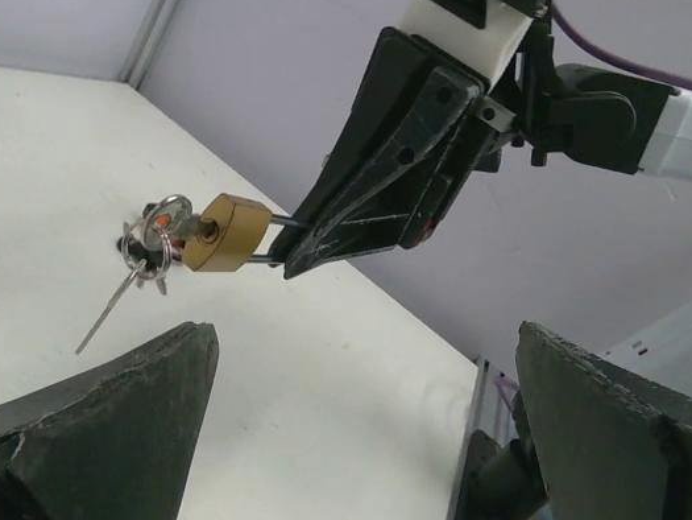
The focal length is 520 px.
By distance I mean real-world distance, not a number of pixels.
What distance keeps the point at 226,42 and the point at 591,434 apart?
83.3cm

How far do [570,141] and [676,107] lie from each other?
6.6 centimetres

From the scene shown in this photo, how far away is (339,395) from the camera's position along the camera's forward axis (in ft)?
1.653

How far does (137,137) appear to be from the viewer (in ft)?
2.298

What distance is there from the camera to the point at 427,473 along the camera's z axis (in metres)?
0.484

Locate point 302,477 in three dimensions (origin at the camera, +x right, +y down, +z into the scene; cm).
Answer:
(-3.3, 16.7, 39.4)

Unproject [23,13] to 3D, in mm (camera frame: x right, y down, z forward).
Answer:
(-397, -302, 649)

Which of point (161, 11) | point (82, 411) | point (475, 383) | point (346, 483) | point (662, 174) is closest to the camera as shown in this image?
point (82, 411)

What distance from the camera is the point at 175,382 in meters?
0.120

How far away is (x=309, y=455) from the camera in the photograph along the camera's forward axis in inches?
16.37

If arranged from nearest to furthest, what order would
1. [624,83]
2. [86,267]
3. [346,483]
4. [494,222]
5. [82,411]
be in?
[82,411], [624,83], [346,483], [86,267], [494,222]

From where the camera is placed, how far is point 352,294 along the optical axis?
69.6 centimetres

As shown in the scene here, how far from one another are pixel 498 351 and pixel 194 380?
0.718m

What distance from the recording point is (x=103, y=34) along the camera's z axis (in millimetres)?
769

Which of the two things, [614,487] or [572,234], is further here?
[572,234]

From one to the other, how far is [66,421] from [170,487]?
0.047 meters

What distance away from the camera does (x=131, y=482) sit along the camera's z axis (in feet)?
0.324

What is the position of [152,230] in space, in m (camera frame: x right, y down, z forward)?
(-0.061, -0.009, 0.164)

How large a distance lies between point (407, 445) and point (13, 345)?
34.6 centimetres

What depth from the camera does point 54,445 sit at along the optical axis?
7.5 cm

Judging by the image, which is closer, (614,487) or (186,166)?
(614,487)

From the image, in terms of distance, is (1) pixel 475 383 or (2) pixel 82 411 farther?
(1) pixel 475 383

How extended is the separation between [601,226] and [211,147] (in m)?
0.609
